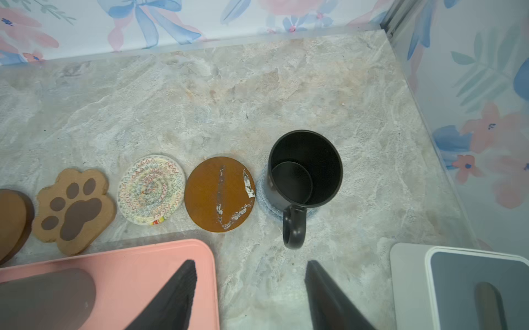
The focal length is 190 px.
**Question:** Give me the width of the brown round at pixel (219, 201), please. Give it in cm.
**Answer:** 10.7 centimetres.

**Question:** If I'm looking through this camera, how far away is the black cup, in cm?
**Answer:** 28.9 centimetres.

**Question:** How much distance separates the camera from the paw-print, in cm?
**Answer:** 28.5 centimetres.

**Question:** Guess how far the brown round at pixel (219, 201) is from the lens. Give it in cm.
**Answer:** 28.0 centimetres.

